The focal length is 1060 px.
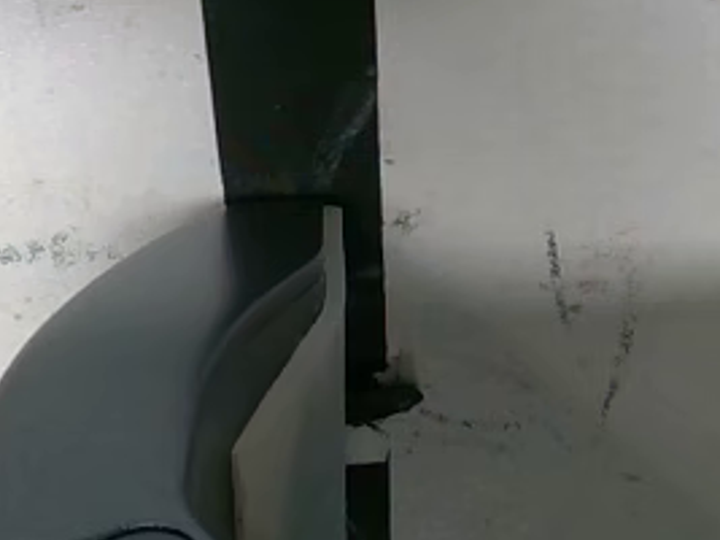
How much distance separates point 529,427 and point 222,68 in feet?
0.224

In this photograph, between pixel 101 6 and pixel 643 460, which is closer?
pixel 101 6

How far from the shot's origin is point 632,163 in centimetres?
13.5

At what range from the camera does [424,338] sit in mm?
146

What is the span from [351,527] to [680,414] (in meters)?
0.051

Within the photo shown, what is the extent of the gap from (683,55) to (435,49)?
0.030m

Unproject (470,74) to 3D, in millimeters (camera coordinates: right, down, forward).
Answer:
(13, -23, 129)

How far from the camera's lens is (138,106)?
0.418 feet

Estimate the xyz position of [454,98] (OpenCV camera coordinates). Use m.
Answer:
(0.011, -0.020, 0.130)

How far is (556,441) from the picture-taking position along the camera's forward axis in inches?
6.12

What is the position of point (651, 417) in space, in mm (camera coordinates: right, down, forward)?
(42, 22, 154)

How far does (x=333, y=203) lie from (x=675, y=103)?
0.143 ft

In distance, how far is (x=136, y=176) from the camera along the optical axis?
5.17 inches

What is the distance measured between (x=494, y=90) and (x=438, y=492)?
0.062 metres

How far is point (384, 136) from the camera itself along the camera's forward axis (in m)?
0.131

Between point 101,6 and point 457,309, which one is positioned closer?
point 101,6

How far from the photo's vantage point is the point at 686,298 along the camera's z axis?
145 millimetres

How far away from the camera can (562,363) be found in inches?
5.87

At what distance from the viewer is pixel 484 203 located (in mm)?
137
